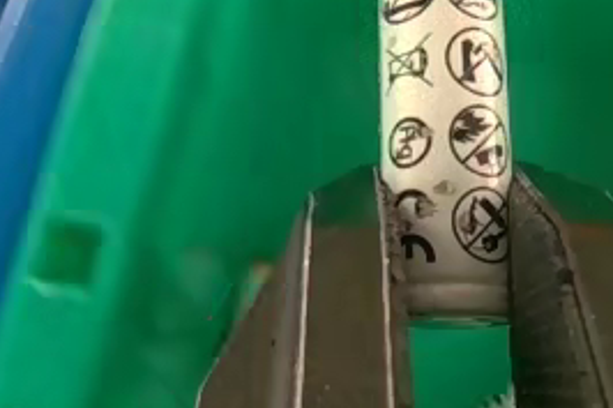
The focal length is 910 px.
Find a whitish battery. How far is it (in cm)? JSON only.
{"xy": [443, 102], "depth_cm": 9.4}
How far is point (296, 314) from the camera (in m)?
0.068
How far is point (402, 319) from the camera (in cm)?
6.8
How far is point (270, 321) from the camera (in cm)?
6.8
